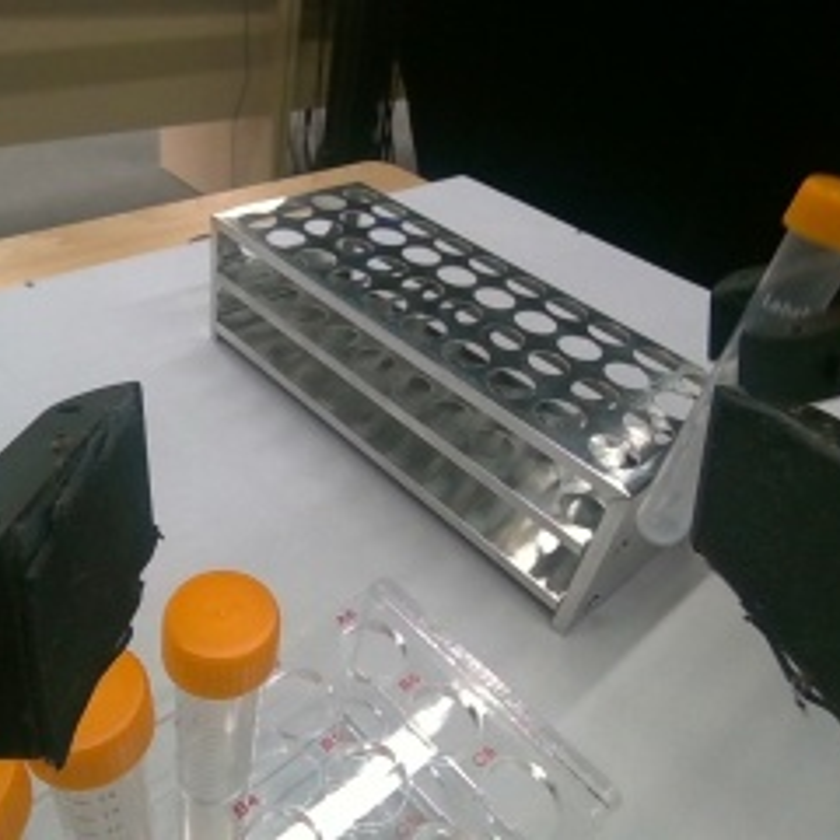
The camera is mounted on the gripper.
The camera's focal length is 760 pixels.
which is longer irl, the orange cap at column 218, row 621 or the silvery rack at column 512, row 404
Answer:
the silvery rack
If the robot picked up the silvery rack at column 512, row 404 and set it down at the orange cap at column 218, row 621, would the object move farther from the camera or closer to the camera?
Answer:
closer
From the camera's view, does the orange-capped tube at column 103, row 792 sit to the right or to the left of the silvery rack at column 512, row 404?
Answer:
left
